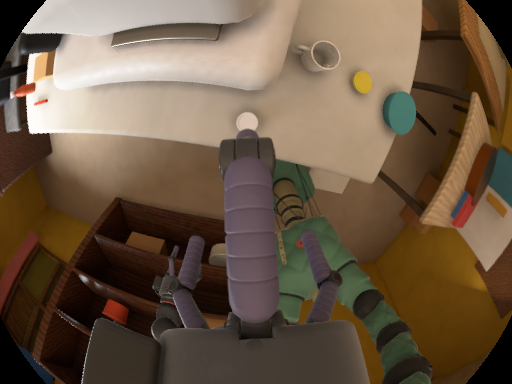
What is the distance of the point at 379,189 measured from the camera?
158.7 centimetres

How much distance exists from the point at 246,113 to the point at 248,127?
0.041 meters

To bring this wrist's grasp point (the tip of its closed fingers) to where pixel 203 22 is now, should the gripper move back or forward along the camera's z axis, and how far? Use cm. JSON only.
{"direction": "forward", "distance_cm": 3.3}

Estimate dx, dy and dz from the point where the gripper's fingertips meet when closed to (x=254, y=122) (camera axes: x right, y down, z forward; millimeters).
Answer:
(0, -208, 314)

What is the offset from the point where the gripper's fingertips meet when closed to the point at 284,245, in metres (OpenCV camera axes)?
(0.118, 0.198, 0.526)

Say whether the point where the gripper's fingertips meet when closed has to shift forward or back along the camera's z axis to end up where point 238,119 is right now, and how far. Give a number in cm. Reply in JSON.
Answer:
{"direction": "forward", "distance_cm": 30.5}

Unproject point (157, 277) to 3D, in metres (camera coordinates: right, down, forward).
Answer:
(-0.270, 0.235, 0.376)

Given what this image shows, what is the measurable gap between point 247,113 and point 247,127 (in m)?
0.040

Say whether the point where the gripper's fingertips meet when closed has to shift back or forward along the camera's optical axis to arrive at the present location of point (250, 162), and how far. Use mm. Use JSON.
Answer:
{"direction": "back", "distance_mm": 87}

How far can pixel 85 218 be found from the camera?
1643mm

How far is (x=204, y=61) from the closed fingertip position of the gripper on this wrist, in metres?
0.287

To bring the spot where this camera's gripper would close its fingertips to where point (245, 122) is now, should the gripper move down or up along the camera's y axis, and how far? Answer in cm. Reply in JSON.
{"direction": "up", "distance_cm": 20.8}

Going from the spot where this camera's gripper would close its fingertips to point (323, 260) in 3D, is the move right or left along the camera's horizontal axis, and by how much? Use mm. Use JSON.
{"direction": "right", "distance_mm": 55}

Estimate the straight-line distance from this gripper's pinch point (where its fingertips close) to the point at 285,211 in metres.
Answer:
0.856

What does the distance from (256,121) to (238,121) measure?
4.9cm

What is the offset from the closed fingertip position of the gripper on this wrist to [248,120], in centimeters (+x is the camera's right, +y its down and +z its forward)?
(-1.7, -21.2, 31.0)

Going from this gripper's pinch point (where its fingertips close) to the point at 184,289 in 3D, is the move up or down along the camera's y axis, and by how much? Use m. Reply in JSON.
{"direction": "down", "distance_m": 0.053}

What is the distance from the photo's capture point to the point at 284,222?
1007 mm

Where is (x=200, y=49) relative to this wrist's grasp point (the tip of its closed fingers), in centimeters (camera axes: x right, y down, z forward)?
(-9.5, -26.9, 8.7)

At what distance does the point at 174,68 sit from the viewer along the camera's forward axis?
0.795 feet
